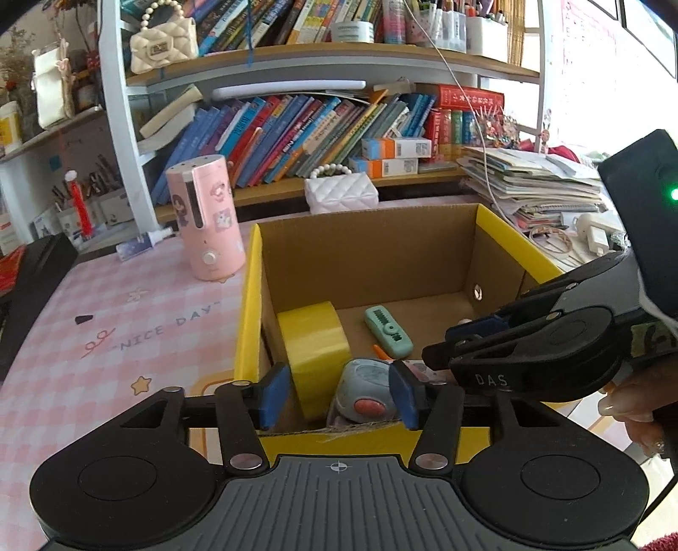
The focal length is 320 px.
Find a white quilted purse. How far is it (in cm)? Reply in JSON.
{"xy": [341, 193], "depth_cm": 54.7}
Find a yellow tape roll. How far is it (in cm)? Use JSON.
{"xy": [314, 339], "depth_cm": 21.8}
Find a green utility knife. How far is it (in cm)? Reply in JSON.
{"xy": [388, 331], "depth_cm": 30.7}
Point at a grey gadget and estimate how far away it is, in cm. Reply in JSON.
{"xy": [365, 390], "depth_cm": 17.3}
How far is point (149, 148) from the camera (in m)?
0.485
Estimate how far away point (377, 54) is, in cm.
49.3
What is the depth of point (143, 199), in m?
0.503
